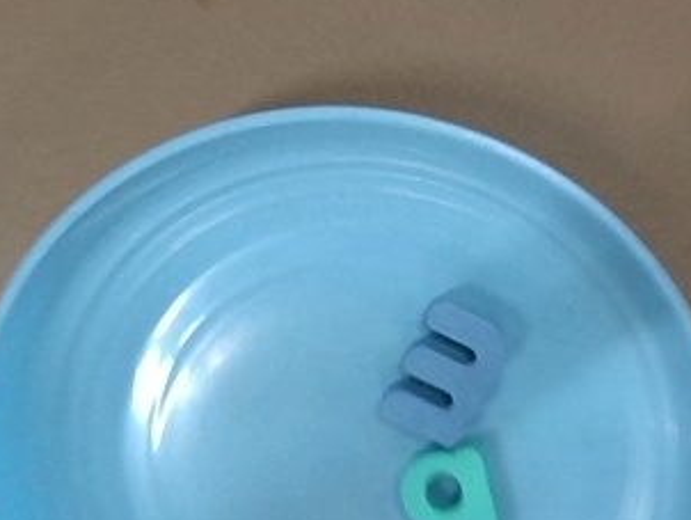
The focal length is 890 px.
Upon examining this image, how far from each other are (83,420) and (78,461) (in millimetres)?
12

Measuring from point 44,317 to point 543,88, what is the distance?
0.140 meters

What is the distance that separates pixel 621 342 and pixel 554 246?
0.104 feet

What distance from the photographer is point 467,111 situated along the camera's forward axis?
0.765 ft

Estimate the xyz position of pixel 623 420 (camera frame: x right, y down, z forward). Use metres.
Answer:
(0.076, 0.044, 0.233)

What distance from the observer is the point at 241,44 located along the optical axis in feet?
0.783

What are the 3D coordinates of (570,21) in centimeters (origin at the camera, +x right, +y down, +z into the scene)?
(5.7, -6.0, 22.6)

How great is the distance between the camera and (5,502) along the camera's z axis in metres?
0.244

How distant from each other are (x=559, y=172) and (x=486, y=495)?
0.091 meters

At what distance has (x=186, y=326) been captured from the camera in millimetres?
248

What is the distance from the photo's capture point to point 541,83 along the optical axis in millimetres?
229

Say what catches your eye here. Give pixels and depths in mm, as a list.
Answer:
- blue plate [191, 420]: 252 mm

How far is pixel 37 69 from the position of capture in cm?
24.7

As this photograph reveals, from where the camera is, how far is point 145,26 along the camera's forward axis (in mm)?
241

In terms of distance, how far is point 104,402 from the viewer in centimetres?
25.0
